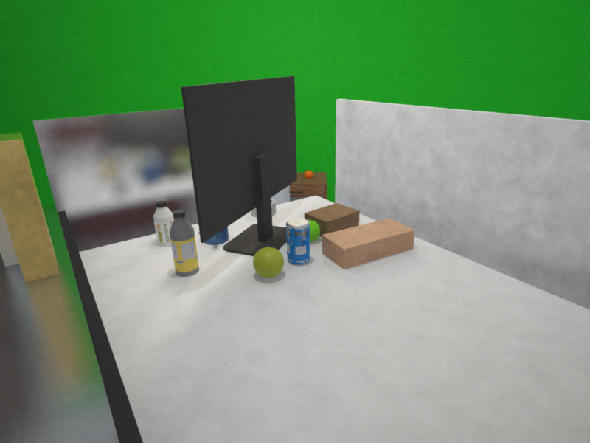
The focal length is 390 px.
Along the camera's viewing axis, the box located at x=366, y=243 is 43.4 inches out.
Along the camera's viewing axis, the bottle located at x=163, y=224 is 48.5 inches out.
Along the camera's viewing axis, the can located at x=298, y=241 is 42.9 inches out.
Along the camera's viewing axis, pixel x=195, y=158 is 35.9 inches out.
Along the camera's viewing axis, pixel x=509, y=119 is 41.6 inches out.
